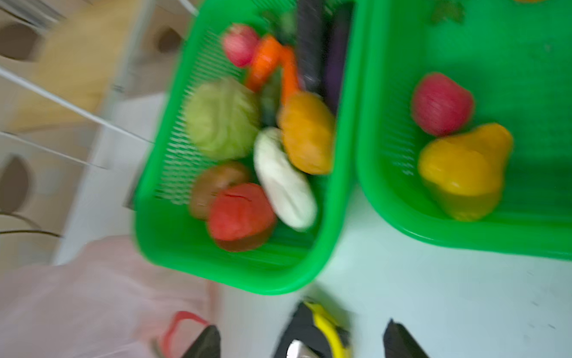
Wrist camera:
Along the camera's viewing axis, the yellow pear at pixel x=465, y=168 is 0.211 m out.
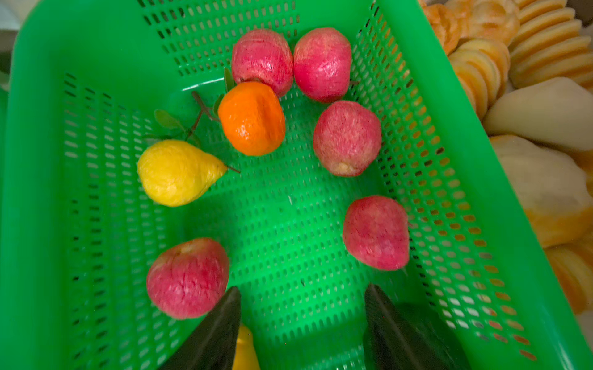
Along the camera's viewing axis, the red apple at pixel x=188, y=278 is 0.141 m out.
